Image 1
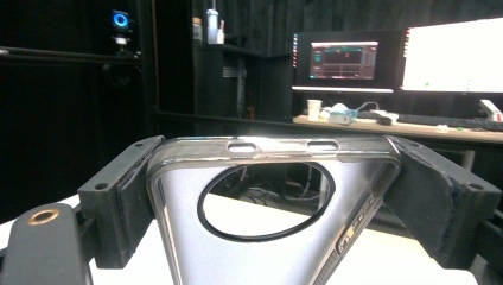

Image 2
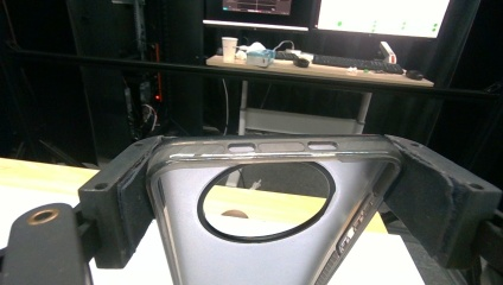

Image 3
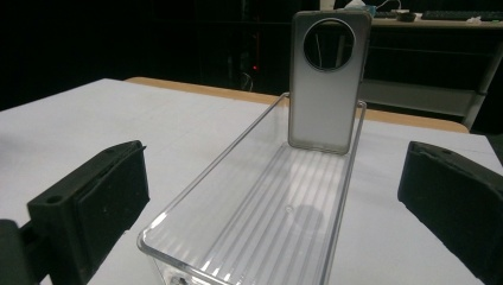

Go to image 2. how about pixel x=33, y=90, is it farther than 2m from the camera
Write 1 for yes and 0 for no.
0
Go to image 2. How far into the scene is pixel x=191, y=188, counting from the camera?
Close to 0.08m.
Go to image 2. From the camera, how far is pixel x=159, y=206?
The camera is 0.08m from pixel x=159, y=206.
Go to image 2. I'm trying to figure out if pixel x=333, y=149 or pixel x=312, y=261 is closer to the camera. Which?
Pixel x=333, y=149, I think.
